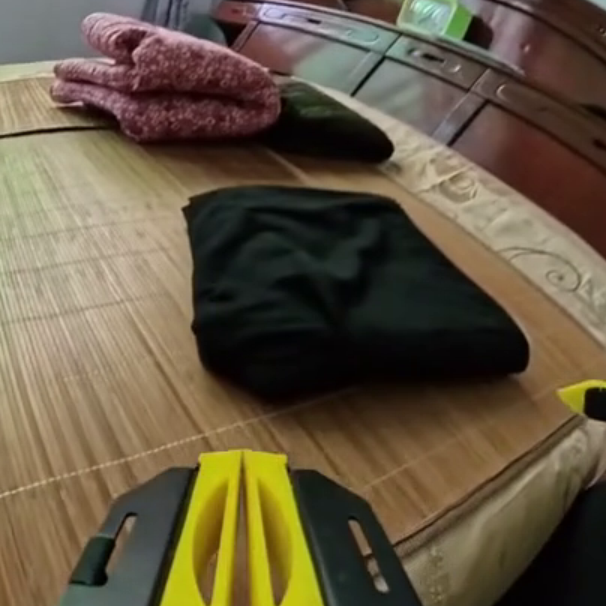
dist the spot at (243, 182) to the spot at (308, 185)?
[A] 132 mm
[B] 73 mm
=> A
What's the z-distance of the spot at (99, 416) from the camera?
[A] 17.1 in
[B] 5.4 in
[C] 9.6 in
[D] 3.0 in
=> C
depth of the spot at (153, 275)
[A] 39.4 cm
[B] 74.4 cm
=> A
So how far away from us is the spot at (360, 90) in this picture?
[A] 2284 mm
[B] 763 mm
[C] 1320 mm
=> C
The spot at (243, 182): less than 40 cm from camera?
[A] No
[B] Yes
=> A
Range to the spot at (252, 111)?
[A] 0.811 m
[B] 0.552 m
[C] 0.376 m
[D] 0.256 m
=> A
